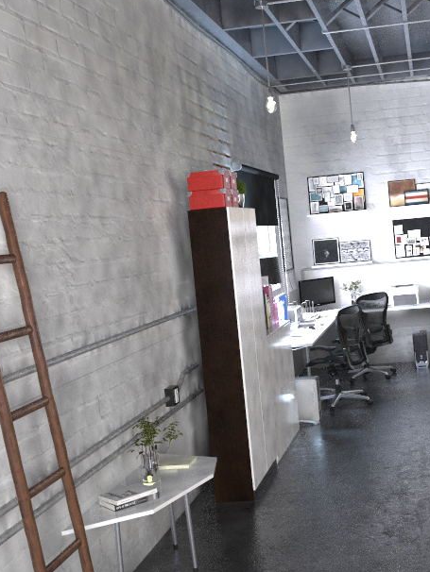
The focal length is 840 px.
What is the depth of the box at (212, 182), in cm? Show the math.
Opposite edges: (187, 182), (231, 178)
Physical size ≈ 30.7 cm
Size in pixels = √((231 - 187)² + (182 - 178)²) = 44 px
Depth = focal length × physical size / size in pixels = 840 × 30.7 / 44 = 586.1 cm
